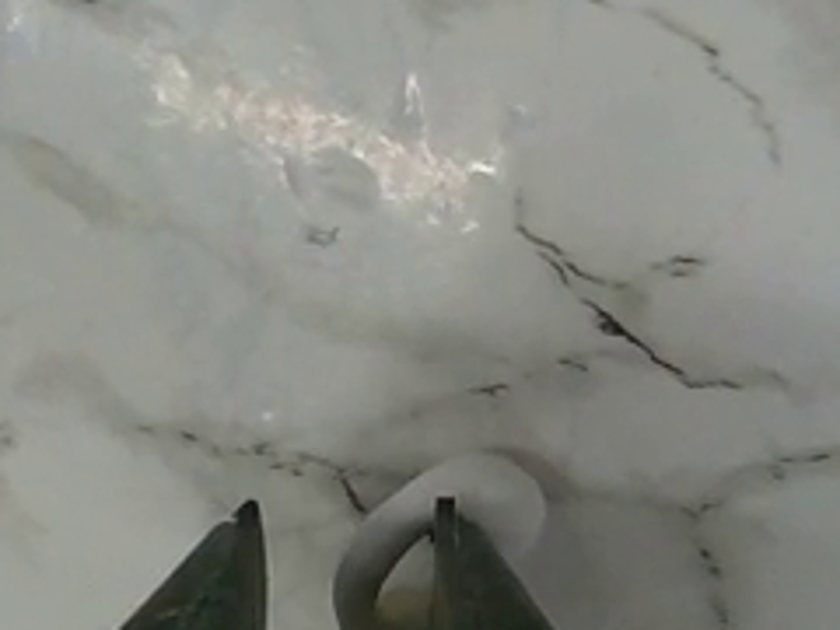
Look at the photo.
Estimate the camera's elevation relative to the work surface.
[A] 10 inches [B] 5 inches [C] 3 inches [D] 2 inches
B

